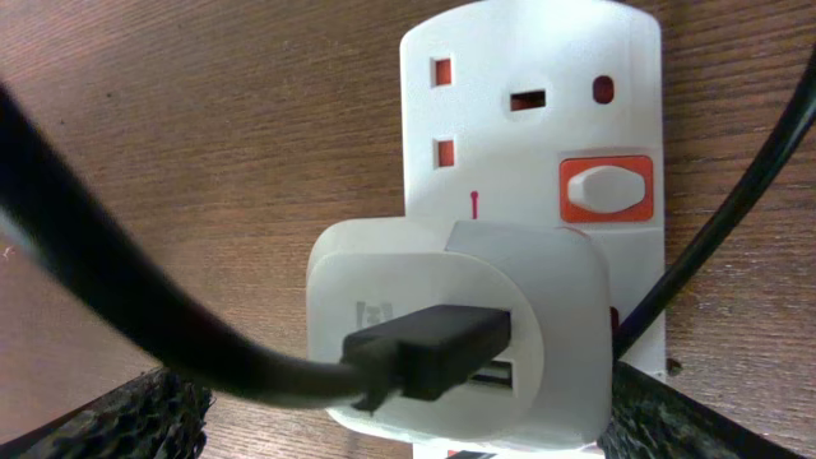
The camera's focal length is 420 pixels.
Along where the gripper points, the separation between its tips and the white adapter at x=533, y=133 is 3.2cm.
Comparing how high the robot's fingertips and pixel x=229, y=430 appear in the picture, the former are higher.
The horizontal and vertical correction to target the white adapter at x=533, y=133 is 3.2cm to the right and 5.0cm up.
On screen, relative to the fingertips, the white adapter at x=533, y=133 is higher.
